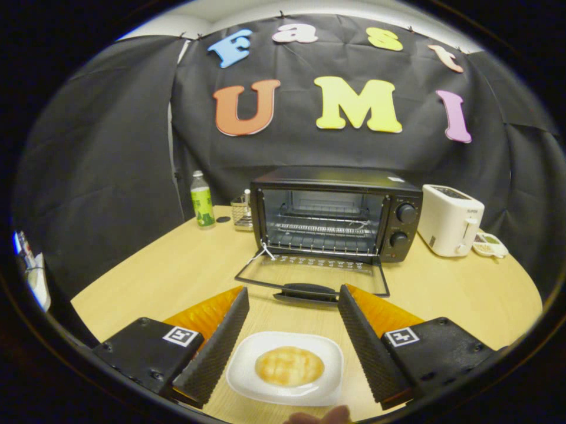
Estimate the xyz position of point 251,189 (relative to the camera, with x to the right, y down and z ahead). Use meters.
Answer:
(-0.060, -0.048, 0.363)

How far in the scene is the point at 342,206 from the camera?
1.769 ft

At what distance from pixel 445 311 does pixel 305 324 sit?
0.805 ft

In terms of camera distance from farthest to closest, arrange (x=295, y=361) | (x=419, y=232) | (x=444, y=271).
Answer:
(x=419, y=232)
(x=444, y=271)
(x=295, y=361)

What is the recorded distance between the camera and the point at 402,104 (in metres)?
0.555

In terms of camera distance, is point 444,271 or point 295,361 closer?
point 295,361

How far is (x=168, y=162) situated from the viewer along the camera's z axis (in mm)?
797

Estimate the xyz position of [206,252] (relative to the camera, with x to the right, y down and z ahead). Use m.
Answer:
(-0.191, 0.113, 0.446)

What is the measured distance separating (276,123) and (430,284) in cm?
77.2

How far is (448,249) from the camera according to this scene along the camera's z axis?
0.323 metres

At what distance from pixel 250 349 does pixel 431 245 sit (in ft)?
1.547

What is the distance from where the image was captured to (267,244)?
407mm

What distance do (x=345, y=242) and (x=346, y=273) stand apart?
0.082 metres

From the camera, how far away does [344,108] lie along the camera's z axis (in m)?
0.625

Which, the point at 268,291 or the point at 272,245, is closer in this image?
the point at 268,291

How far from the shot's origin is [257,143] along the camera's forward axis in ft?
2.390

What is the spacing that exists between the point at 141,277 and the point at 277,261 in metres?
0.328

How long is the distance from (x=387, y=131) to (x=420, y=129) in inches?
6.08

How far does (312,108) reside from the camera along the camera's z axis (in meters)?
0.651

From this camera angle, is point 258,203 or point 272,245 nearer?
point 258,203

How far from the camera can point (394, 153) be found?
61.3 cm

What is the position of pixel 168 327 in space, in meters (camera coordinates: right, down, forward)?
(-0.058, 0.064, 0.065)

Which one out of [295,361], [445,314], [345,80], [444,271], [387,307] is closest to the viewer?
[387,307]
